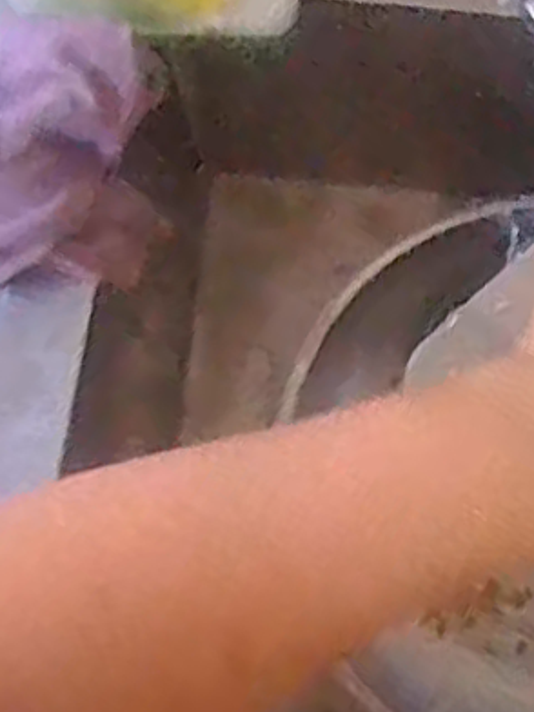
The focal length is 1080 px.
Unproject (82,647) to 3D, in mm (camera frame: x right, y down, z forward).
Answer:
(-43, 68, 269)

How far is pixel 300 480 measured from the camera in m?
0.278

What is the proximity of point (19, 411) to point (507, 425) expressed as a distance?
0.834 ft

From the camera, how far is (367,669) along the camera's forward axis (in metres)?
0.620

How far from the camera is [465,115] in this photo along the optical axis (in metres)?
0.575

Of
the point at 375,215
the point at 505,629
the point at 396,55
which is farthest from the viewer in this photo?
the point at 375,215

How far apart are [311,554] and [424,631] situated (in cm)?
37.1

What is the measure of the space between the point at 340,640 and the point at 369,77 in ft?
1.233

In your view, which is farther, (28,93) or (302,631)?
(28,93)

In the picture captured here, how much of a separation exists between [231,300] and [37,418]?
0.235 metres

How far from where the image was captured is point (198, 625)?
0.271 meters

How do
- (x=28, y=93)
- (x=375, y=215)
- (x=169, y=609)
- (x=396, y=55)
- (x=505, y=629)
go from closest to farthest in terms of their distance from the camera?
(x=169, y=609) → (x=28, y=93) → (x=396, y=55) → (x=505, y=629) → (x=375, y=215)

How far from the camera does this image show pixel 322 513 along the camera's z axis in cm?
27.6

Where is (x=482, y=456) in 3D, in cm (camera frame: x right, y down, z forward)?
(5.6, 2.6, 27.9)

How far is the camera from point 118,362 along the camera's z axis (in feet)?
2.014

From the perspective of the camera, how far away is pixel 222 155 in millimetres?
644

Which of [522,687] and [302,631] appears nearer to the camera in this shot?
[302,631]

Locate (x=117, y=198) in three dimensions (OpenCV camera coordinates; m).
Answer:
(-0.068, -0.072, 0.493)

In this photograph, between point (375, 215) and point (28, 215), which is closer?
point (28, 215)

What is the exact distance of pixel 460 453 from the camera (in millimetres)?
281

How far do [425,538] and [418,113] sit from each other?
359mm

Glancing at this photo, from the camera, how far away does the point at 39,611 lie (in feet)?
0.880

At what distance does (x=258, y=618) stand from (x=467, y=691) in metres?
0.391
